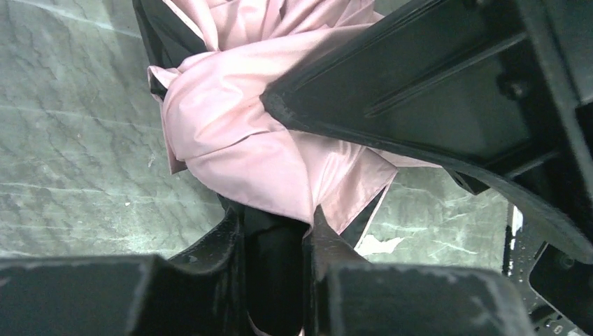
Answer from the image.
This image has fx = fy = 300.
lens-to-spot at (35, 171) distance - 5in
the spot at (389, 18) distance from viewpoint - 4in
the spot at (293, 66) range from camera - 4in
